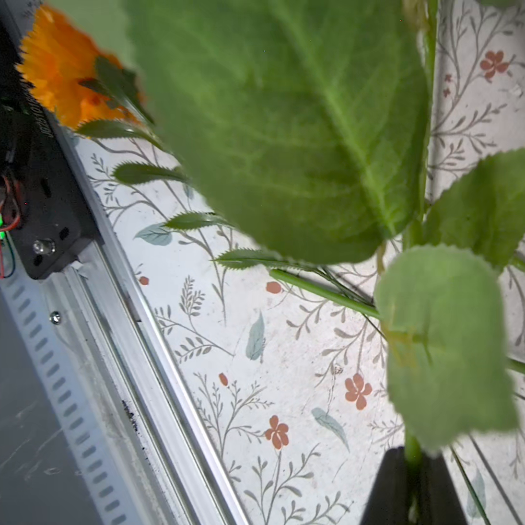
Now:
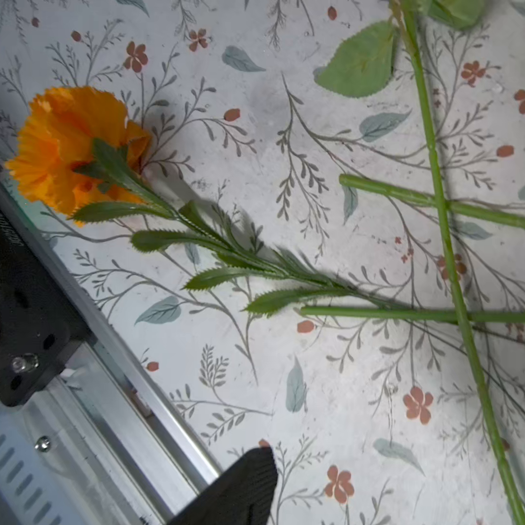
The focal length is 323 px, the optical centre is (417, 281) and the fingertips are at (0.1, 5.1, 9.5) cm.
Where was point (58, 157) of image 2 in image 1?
[58, 73]
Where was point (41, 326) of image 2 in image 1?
[59, 217]
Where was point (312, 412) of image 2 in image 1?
[266, 365]
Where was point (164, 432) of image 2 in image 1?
[147, 339]
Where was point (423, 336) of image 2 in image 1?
[375, 332]
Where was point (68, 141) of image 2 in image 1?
[70, 57]
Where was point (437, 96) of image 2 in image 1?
[448, 84]
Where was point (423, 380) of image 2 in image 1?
[366, 371]
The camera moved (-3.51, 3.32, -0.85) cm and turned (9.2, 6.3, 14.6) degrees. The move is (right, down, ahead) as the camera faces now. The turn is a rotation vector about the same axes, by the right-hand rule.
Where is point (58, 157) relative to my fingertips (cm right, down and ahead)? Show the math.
Same point in image 1: (58, 73)
Lens distortion: small
With the camera's turn undone = (58, 73) rotated by (-9.2, -6.3, -14.6) degrees = (-42, 220)
Disparity in x = -42 − 58 = -100 px
Pixels from centre = -42 − 417 = -459 px
Depth = (focal length × move right − pixels from centre × move ahead) / disparity = (323 × (-3.51) − (-459) × (-0.85)) / (-100) = (-1133.73 − 390.15) / (-100) = -1523.88 / (-100) = 15.2 cm
Right of the camera ≈ -16.9 cm
Down from the camera ≈ -5.5 cm
From the fingertips = (right, down, depth) − fingertips = (-16.9, -5.5, 15.2) − (0.1, 5.1, 9.5) = (-17.0, -10.6, 5.7) cm
Between the fingers? no
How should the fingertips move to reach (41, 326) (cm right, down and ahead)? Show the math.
Same point in image 1: (59, 217)
Lens distortion: small
With the camera's turn undone = (59, 217) rotated by (-9.2, -6.3, -14.6) degrees = (-32, 374)
Disparity in x = -32 − 41 = -73 px
Pixels from centre = -32 − 417 = -449 px
Depth = (focal length × move right − pixels from centre × move ahead) / disparity = (323 × (-3.51) − (-449) × (-0.85)) / (-73) = (-1133.73 − 381.65) / (-73) = -1515.38 / (-73) = 20.8 cm
Right of the camera ≈ -24.3 cm
Down from the camera ≈ 2.7 cm
From the fingertips = (right, down, depth) − fingertips = (-24.3, 2.7, 20.8) − (0.1, 5.1, 9.5) = (-24.4, -2.4, 11.3) cm
Between the fingers? no
